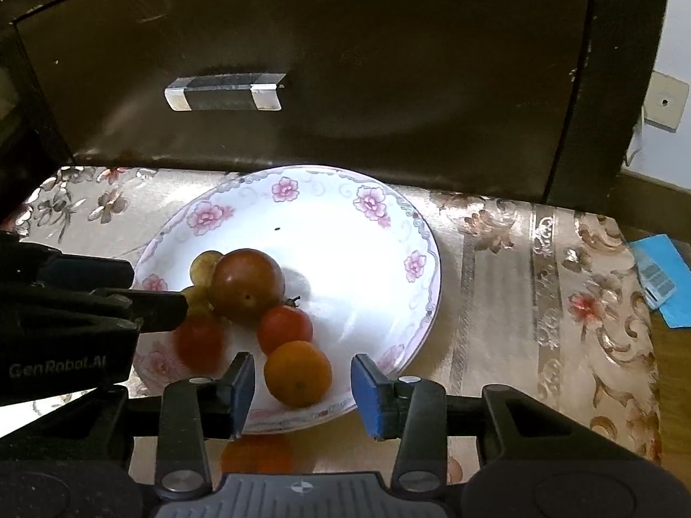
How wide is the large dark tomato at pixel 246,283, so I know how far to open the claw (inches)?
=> Roughly 1.6 inches.
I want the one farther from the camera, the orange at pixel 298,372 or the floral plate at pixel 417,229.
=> The floral plate.
